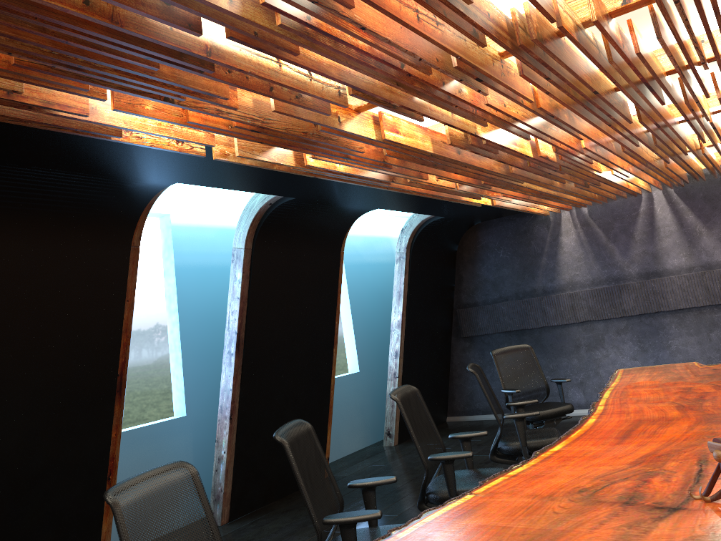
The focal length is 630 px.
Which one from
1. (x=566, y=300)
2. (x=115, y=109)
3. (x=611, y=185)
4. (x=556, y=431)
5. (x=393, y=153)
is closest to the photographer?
(x=115, y=109)

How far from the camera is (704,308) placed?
8556 mm

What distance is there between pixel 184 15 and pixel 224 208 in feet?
18.8

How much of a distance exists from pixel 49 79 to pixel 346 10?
4.31 ft

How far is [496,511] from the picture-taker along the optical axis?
298 cm

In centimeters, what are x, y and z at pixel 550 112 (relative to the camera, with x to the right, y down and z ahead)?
(129, -107, 416)

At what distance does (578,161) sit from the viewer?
5911 millimetres

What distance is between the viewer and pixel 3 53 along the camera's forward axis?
2332 millimetres

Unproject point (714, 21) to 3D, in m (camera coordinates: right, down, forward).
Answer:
(2.73, -1.91, 4.61)

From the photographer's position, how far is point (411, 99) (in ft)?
12.1

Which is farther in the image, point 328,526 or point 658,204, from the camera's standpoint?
point 658,204

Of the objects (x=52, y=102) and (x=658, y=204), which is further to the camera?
(x=658, y=204)

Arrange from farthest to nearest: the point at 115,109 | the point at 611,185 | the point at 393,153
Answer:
the point at 611,185
the point at 393,153
the point at 115,109

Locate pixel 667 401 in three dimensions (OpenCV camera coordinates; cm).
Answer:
(232, 97, 493)

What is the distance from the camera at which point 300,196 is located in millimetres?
6202

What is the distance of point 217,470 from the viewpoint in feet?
22.0

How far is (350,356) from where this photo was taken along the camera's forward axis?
992cm

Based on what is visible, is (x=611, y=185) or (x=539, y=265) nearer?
(x=611, y=185)

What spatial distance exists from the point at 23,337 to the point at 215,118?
96.0 inches

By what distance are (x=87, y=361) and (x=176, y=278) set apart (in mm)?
2147

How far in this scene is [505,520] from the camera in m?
2.83

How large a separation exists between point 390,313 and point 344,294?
119 centimetres

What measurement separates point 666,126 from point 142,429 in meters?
5.79
